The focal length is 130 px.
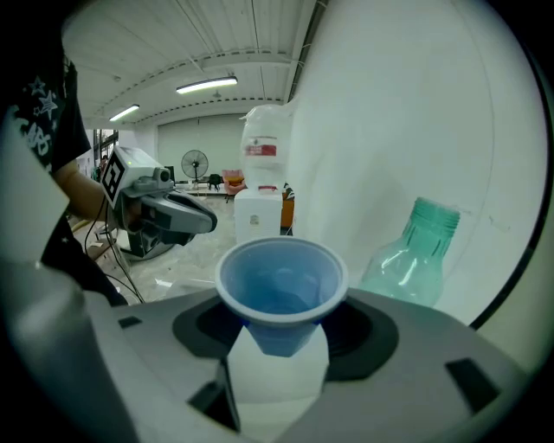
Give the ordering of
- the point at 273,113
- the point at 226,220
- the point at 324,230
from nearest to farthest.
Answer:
the point at 273,113 < the point at 324,230 < the point at 226,220

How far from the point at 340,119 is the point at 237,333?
83.1 cm

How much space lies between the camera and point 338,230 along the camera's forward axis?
1.954 feet

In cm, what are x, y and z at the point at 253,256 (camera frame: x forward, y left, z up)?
(9.2, 2.0, -2.7)

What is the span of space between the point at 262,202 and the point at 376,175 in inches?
21.78

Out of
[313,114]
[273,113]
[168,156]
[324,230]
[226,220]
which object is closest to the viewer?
[273,113]

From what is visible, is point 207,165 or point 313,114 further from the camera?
point 207,165

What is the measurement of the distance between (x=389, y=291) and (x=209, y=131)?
4.88 metres

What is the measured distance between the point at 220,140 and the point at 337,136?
13.446 feet

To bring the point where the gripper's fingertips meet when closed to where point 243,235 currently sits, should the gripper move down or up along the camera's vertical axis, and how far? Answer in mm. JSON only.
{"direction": "down", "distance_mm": 48}

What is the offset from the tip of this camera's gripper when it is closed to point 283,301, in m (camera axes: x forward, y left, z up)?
(0.001, -0.010, -0.021)

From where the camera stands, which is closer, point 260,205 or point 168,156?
point 260,205

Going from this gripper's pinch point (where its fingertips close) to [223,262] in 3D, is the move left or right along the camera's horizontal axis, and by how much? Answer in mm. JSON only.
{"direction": "left", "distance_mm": 26}

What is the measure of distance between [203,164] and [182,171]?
3.576 ft

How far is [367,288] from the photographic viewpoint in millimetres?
181

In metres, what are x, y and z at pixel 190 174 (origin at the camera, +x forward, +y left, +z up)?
(3.374, 2.703, 1.374)

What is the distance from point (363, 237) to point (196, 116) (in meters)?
5.16

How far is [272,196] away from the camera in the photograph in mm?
743

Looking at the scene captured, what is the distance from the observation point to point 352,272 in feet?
1.48

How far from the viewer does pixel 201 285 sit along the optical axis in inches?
9.33

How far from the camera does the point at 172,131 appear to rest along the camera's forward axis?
313.9 centimetres

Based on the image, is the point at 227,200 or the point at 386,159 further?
the point at 227,200

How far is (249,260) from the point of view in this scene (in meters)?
0.09

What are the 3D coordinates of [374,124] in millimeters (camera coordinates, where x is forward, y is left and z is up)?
(322, -315, 321)

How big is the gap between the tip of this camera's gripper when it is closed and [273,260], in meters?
0.02

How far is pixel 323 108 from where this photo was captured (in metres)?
0.74

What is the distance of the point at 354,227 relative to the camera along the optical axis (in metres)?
0.47
